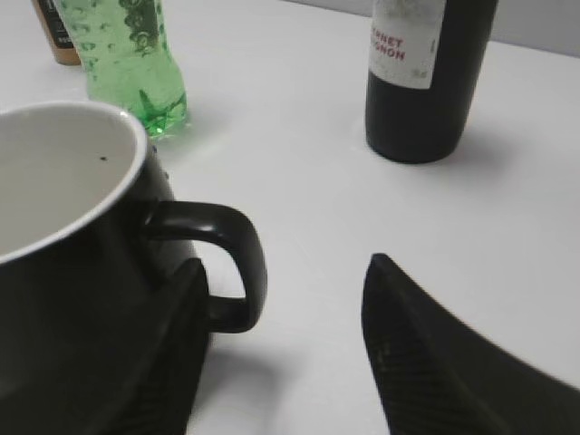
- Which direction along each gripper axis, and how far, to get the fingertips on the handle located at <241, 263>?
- 14 millimetres left, 0 millimetres up, 16 millimetres forward
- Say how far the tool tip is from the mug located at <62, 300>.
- 56 millimetres
